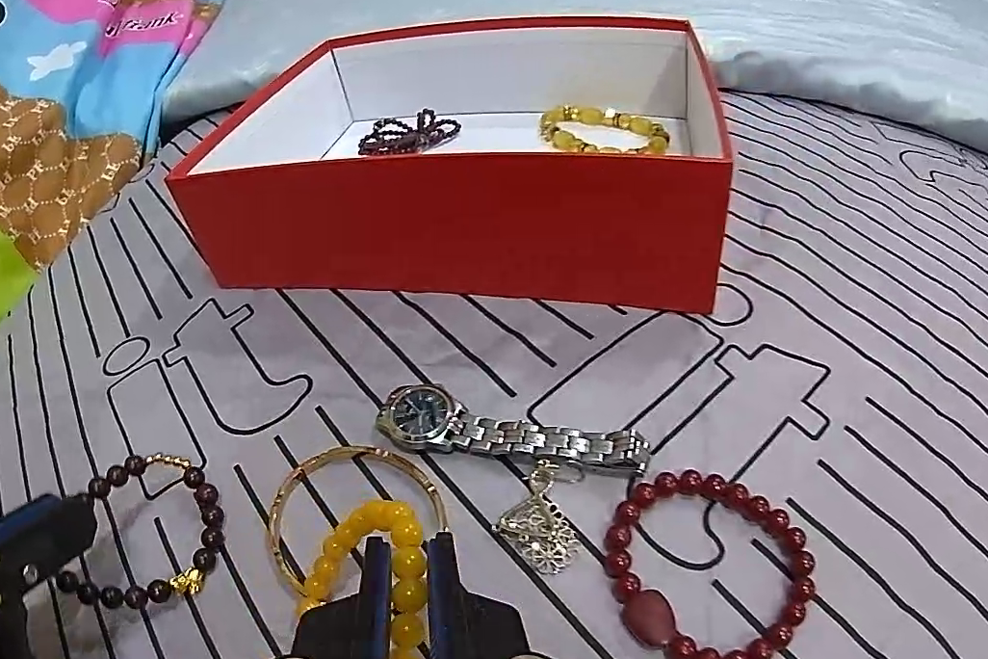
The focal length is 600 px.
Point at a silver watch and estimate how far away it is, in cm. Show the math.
Pixel: (420, 416)
Edges: (380, 413), (647, 443)
Span in the image = sqrt((647 - 380)**2 + (443 - 413)**2) = 269 px
Physical span ~ 8.9 cm
Depth = focal length * physical span / span in the image = 600 * 8.9 / 269 = 19.9 cm
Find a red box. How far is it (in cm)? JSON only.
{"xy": [281, 203], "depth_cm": 22.5}
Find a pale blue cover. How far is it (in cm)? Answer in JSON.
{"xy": [800, 8], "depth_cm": 34.6}
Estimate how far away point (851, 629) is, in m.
0.126
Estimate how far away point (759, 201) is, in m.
0.239
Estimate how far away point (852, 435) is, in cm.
15.9
